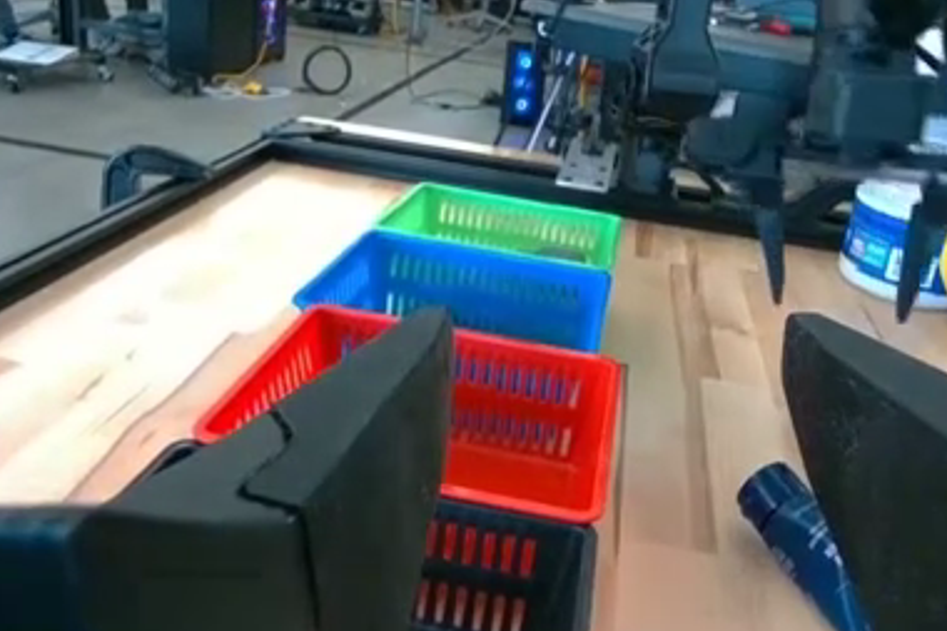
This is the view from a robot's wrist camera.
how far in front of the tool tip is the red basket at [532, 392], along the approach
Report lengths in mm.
221 mm
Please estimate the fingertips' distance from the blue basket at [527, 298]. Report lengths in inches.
12.4 in
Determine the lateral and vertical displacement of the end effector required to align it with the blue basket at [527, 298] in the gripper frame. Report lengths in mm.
left by 22 mm, down by 136 mm
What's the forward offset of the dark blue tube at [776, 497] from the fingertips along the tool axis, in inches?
7.0 in
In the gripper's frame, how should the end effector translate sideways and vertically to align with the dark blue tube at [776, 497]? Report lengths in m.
right by 0.085 m, down by 0.176 m
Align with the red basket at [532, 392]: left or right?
left
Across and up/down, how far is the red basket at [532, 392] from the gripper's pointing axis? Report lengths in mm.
left by 18 mm, down by 153 mm
